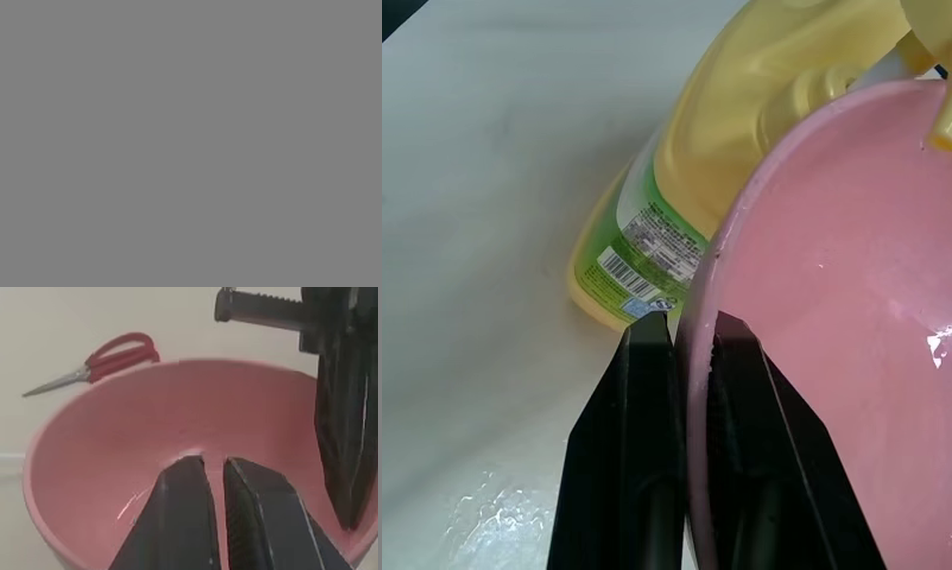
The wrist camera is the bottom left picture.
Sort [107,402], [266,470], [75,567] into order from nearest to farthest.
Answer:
[266,470] → [75,567] → [107,402]

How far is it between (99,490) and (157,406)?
0.05m

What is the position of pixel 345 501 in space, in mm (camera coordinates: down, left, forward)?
(25, -54, 182)

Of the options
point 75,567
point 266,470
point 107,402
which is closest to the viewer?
point 266,470

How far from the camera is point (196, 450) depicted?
243 mm

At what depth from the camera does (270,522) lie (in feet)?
0.23

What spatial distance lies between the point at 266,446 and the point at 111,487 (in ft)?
0.23

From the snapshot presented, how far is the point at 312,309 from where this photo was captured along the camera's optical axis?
214 mm

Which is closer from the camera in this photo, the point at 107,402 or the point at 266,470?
the point at 266,470

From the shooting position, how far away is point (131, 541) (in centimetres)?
7.1

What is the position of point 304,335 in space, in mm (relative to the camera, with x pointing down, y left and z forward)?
(-39, -48, 225)

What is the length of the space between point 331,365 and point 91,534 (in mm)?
113

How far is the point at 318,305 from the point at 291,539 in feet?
0.52

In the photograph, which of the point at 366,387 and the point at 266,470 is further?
the point at 366,387

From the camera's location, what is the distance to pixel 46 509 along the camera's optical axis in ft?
0.60

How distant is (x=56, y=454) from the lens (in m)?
0.21

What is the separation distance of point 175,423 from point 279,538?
0.18m

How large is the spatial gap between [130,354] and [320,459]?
0.36 m

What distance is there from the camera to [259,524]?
0.07 meters

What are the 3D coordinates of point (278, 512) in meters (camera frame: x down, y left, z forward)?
(0.011, -0.012, 0.072)

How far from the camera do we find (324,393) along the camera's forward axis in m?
0.20

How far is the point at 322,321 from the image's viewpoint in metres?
0.21
